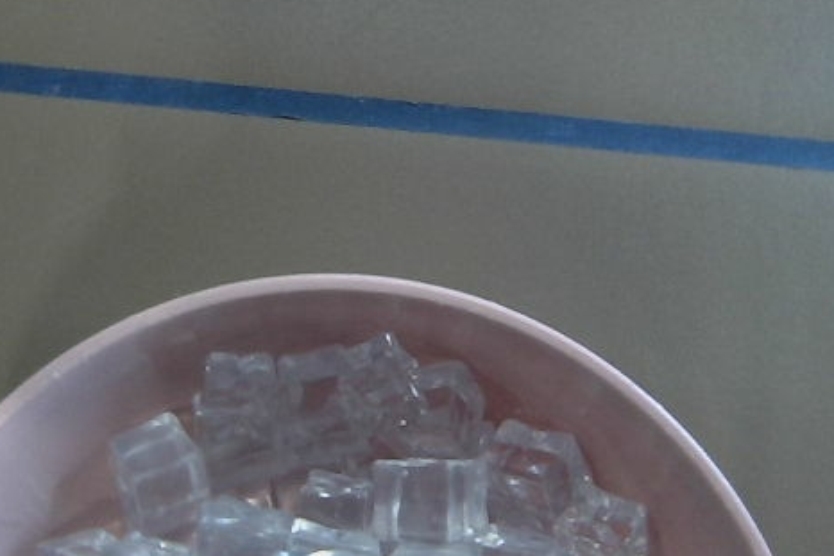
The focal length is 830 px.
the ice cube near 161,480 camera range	22 cm
